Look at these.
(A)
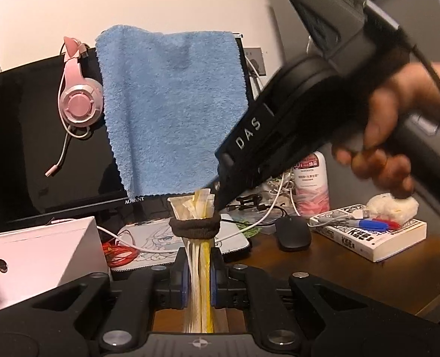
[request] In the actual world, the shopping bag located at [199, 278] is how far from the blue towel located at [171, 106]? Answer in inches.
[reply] 18.8
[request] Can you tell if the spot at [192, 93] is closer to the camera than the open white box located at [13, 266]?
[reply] no
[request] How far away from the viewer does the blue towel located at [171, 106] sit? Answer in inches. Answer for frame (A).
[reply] 21.4
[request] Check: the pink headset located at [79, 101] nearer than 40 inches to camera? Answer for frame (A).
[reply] yes
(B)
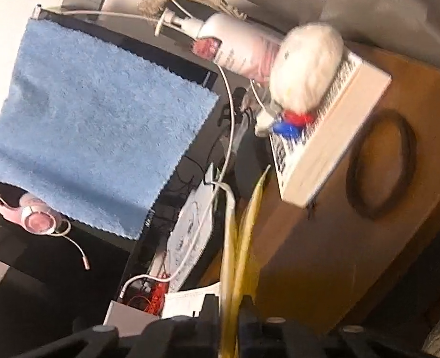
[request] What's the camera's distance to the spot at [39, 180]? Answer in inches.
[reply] 23.4
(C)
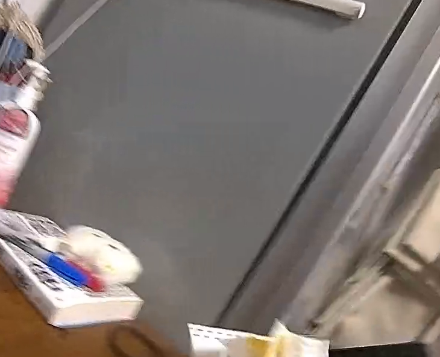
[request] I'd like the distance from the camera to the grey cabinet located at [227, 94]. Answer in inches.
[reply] 19.6
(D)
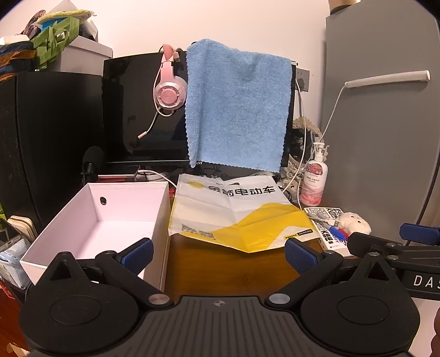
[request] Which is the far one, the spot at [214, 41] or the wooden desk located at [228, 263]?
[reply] spot at [214, 41]
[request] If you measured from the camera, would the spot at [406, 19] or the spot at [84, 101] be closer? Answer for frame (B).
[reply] spot at [406, 19]
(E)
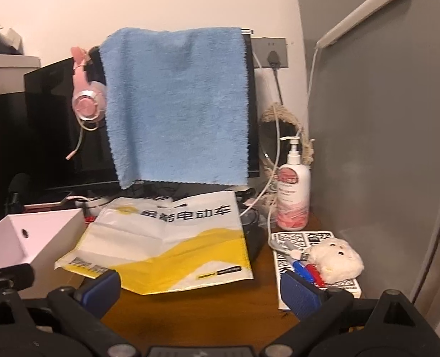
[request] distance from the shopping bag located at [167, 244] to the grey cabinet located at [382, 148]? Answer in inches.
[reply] 15.0
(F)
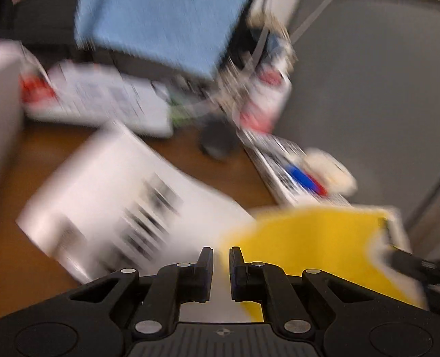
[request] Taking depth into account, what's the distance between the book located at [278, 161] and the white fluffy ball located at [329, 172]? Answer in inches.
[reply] 2.9
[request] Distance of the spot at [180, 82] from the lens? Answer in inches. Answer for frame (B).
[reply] 21.9
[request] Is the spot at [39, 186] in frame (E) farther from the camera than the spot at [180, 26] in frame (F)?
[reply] yes
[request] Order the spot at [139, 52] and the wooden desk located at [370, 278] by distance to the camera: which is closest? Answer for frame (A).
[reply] wooden desk located at [370, 278]
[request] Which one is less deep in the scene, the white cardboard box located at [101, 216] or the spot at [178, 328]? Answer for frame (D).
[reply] spot at [178, 328]
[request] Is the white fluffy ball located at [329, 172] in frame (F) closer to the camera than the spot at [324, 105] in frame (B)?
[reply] no
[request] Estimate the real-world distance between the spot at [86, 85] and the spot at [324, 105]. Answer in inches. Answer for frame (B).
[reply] 17.5
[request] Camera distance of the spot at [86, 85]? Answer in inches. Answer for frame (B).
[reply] 22.0
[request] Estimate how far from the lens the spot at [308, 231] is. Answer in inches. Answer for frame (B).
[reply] 9.9
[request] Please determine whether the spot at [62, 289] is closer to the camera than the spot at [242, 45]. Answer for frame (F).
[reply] yes
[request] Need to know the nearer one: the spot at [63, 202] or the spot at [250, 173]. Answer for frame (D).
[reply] spot at [63, 202]
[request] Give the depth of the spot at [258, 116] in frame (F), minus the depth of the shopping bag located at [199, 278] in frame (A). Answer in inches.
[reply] 13.9
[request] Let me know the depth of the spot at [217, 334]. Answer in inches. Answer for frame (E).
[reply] 11.8
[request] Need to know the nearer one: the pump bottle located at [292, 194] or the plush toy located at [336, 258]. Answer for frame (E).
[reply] plush toy
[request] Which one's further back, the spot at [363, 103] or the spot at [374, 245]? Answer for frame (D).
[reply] spot at [363, 103]
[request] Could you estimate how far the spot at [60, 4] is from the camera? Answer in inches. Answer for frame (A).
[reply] 22.8
